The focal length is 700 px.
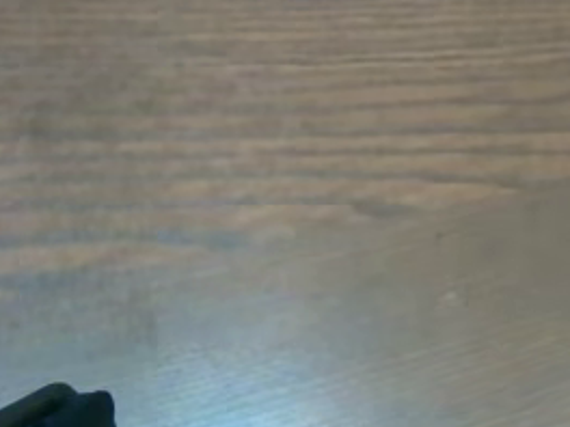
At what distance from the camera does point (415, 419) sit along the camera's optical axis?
398 millimetres

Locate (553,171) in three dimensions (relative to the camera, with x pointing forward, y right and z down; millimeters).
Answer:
(422, 170, -26)

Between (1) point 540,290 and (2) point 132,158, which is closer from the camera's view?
(2) point 132,158

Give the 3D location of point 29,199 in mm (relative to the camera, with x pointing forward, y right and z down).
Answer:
(356, -114, -7)

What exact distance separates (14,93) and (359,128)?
0.553 ft

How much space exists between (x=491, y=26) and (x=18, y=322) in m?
0.300

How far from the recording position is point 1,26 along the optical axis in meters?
0.353

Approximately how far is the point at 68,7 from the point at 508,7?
0.248 metres

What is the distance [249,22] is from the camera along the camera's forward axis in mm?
380

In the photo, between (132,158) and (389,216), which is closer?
(132,158)

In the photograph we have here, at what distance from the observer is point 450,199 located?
1.330 feet

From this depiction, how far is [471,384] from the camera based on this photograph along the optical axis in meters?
0.407

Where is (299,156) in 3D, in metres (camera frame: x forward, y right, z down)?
(0.385, 0.009, -0.031)

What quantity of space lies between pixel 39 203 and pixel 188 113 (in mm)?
80

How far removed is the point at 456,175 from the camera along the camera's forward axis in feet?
1.333

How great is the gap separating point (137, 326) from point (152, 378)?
2.6 centimetres

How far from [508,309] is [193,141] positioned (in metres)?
0.208

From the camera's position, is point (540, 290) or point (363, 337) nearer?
point (363, 337)

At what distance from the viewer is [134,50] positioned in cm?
36.7

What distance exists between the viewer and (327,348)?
0.387m

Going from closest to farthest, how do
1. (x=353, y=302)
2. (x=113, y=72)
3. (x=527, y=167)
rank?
(x=113, y=72) < (x=353, y=302) < (x=527, y=167)

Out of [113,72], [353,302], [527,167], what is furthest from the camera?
[527,167]

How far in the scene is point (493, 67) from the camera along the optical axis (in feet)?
1.357
